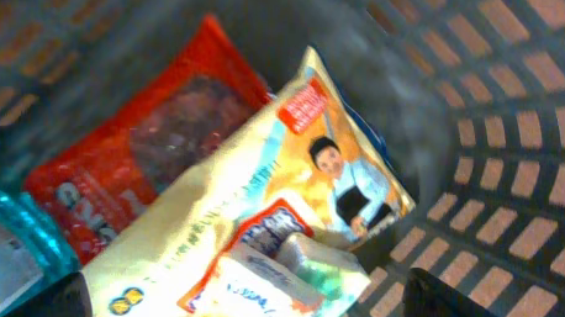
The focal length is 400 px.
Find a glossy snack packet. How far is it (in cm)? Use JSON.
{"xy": [95, 186], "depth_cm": 24.0}
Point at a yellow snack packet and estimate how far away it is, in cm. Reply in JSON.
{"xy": [295, 177], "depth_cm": 21.7}
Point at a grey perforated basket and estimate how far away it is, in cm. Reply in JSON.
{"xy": [471, 25], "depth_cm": 20.6}
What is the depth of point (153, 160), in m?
0.239
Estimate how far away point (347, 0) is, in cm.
26.6
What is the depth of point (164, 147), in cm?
24.0
